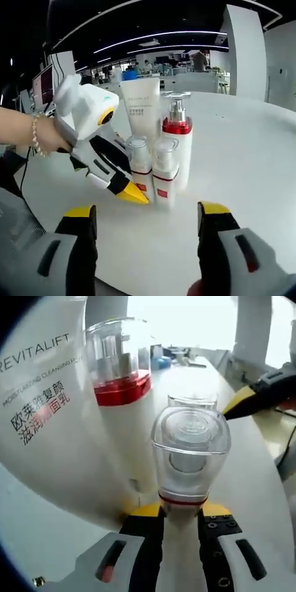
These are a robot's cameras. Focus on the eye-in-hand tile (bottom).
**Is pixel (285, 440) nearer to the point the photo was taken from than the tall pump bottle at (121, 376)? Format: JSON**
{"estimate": false}

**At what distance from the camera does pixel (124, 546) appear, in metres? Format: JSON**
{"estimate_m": 0.053}

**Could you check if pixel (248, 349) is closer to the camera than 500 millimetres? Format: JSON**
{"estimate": false}

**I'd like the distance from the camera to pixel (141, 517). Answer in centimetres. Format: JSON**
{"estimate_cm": 8.5}

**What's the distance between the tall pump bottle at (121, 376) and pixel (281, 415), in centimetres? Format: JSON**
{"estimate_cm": 259.0}

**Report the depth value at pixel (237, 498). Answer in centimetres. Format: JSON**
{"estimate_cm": 12.4}

